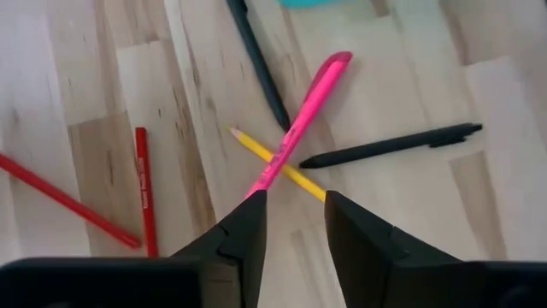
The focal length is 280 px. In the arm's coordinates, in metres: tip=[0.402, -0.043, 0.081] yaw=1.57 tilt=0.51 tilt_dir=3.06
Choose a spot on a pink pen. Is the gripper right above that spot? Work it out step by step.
Pink pen: at (301, 121)
Where the gripper would land: (284, 203)
Gap right in the image ≈ 0.012 m
Gap up in the image ≈ 0.058 m
Image right, in the arm's axes = (cos(yaw), sin(yaw)) = (cos(1.57), sin(1.57)) = (0.001, 1.000)
Image up, in the arm's axes = (-sin(yaw), cos(yaw)) = (-1.000, 0.001)
Move = gap right × image right + gap up × image up = 0.012 × (0.001, 1.000) + 0.058 × (-1.000, 0.001) = (-0.058, 0.012) m
Goal = tip + move = (0.402, -0.043) + (-0.058, 0.012) = (0.344, -0.031) m
Length of the move = √((-0.058)² + 0.012²) = 0.059 m
Lined up (within 0.02 m)? 0.059 ≥ 0.02, so no
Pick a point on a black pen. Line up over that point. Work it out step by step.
Black pen: at (393, 145)
Where the gripper would land: (284, 203)
Gap right in the image ≈ 0.082 m
Gap up in the image ≈ 0.041 m
Image right, in the arm's axes = (cos(yaw), sin(yaw)) = (cos(1.57), sin(1.57)) = (0.001, 1.000)
Image up, in the arm's axes = (-sin(yaw), cos(yaw)) = (-1.000, 0.001)
Move = gap right × image right + gap up × image up = 0.082 × (0.001, 1.000) + 0.041 × (-1.000, 0.001) = (-0.041, 0.082) m
Goal = tip + move = (0.402, -0.043) + (-0.041, 0.082) = (0.361, 0.039) m
Length of the move = √((-0.041)² + 0.082²) = 0.092 m
Lined up already (within 0.02 m)? 0.092 ≥ 0.02, so no
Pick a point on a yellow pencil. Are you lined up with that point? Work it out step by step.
Yellow pencil: at (301, 176)
Where the gripper would land: (284, 203)
Gap right in the image ≈ 0.012 m
Gap up in the image ≈ 0.019 m
Image right, in the arm's axes = (cos(yaw), sin(yaw)) = (cos(1.57), sin(1.57)) = (0.001, 1.000)
Image up, in the arm's axes = (-sin(yaw), cos(yaw)) = (-1.000, 0.001)
Move = gap right × image right + gap up × image up = 0.012 × (0.001, 1.000) + 0.019 × (-1.000, 0.001) = (-0.019, 0.012) m
Goal = tip + move = (0.402, -0.043) + (-0.019, 0.012) = (0.383, -0.031) m
Length of the move = √((-0.019)² + 0.012²) = 0.022 m
Lined up (within 0.02 m)? 0.022 ≥ 0.02, so no
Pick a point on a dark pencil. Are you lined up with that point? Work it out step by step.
Dark pencil: at (257, 60)
Where the gripper would land: (284, 203)
Gap right in the image ≈ -0.019 m
Gap up in the image ≈ 0.106 m
Image right, in the arm's axes = (cos(yaw), sin(yaw)) = (cos(1.57), sin(1.57)) = (0.001, 1.000)
Image up, in the arm's axes = (-sin(yaw), cos(yaw)) = (-1.000, 0.001)
Move = gap right × image right + gap up × image up = -0.019 × (0.001, 1.000) + 0.106 × (-1.000, 0.001) = (-0.106, -0.019) m
Goal = tip + move = (0.402, -0.043) + (-0.106, -0.019) = (0.296, -0.062) m
Length of the move = √((-0.106)² + (-0.019)²) = 0.108 m
Lined up (within 0.02 m)? 0.108 ≥ 0.02, so no
